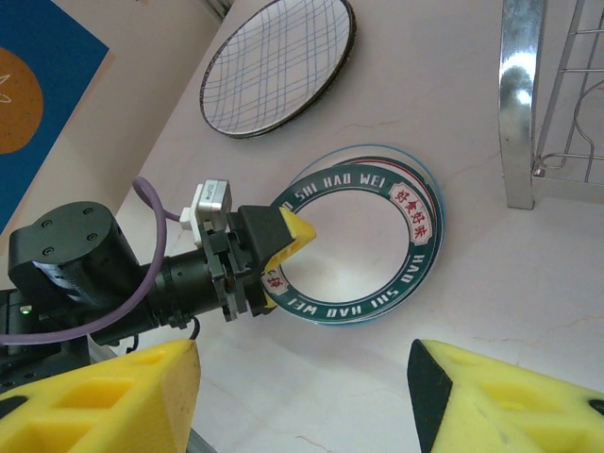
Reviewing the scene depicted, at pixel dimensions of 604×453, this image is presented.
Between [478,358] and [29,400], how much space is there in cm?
8.7

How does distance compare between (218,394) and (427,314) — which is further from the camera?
(218,394)

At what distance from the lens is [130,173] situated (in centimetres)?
74.6

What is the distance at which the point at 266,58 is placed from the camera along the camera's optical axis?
0.566 meters

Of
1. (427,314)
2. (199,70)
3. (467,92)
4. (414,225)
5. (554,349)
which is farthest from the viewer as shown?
(199,70)

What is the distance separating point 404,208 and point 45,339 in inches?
12.85

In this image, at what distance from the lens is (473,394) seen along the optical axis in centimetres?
6.5

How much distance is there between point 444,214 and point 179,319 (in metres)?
0.259

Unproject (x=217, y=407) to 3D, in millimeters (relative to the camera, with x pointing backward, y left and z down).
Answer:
(-417, 93, 205)

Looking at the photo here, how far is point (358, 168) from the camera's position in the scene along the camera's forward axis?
0.424m

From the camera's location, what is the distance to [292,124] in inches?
20.83

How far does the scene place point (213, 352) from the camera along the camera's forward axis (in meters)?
0.449

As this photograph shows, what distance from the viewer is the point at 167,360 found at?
7.8 centimetres

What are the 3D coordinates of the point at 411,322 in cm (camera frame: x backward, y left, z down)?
(-34.4, -10.4, 8.9)

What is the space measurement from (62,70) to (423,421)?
0.748m

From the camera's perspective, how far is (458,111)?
402 mm
